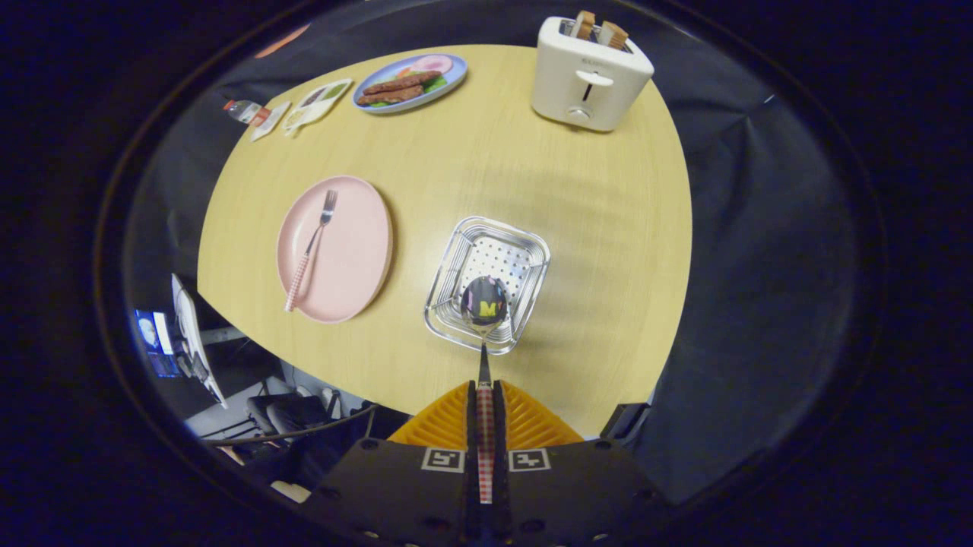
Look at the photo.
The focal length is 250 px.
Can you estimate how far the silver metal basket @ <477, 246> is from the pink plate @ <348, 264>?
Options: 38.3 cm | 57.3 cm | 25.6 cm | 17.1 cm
17.1 cm
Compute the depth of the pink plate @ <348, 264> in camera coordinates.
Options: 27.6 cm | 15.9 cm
27.6 cm
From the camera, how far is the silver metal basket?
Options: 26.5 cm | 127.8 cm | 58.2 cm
26.5 cm
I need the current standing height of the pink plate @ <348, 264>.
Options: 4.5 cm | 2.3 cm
2.3 cm
